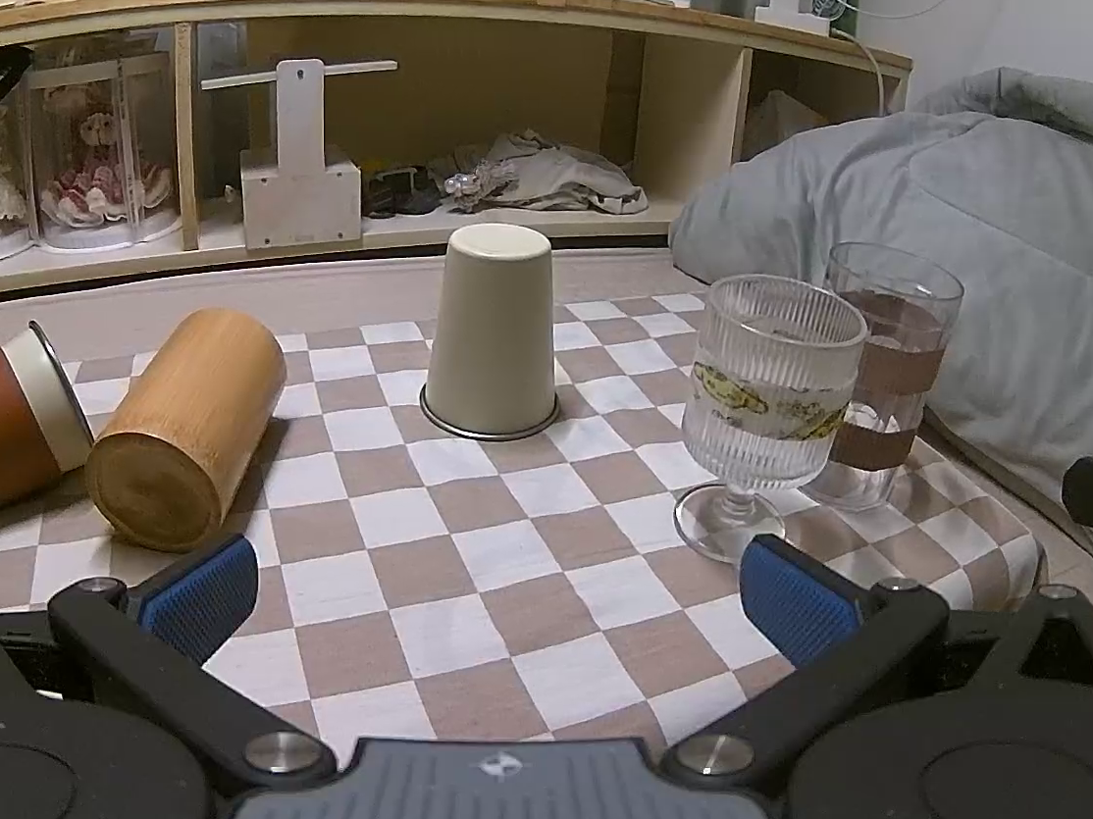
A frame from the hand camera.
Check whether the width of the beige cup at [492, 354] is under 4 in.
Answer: Yes
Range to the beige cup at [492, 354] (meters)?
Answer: 0.389
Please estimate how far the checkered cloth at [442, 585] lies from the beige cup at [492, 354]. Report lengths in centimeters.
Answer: 13.3
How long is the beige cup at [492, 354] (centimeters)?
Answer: 11.9
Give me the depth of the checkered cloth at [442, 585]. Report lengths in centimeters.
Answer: 30.4
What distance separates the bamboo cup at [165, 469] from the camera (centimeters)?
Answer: 28.2
